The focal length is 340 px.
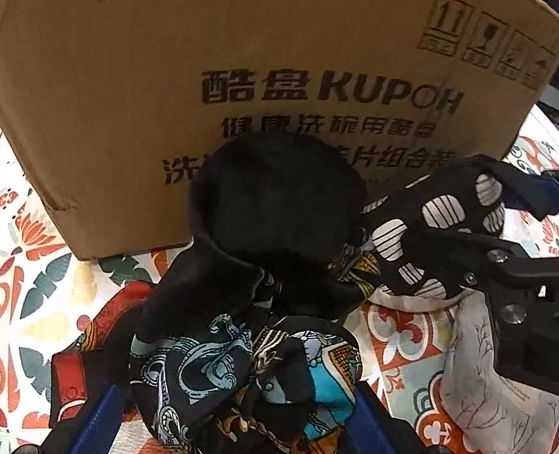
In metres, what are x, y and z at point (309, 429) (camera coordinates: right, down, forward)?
(0.011, 0.062, 0.093)

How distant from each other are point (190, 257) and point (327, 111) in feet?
0.228

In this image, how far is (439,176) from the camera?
135 millimetres

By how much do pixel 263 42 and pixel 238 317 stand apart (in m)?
0.089

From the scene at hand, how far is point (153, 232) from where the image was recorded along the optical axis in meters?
0.147

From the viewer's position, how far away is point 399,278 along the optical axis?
147 millimetres

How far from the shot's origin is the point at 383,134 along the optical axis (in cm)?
13.2

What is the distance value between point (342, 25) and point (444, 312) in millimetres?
152

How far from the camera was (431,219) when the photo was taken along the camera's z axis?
0.431 ft

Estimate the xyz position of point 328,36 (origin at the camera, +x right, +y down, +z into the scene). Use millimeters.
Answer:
(16, -58, 91)

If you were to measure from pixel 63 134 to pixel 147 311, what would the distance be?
0.217 feet

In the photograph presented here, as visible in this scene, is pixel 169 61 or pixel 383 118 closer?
pixel 169 61

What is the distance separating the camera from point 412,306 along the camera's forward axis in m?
0.162

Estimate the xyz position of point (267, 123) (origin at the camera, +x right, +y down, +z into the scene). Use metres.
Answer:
(-0.003, -0.036, 0.115)

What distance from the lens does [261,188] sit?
10.8 centimetres

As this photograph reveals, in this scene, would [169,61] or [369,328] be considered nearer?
[169,61]

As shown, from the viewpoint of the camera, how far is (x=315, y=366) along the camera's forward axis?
0.308ft

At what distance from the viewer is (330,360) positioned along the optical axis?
96mm

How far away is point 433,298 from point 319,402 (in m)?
0.100

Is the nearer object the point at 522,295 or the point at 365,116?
the point at 522,295

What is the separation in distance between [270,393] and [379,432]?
0.113 ft
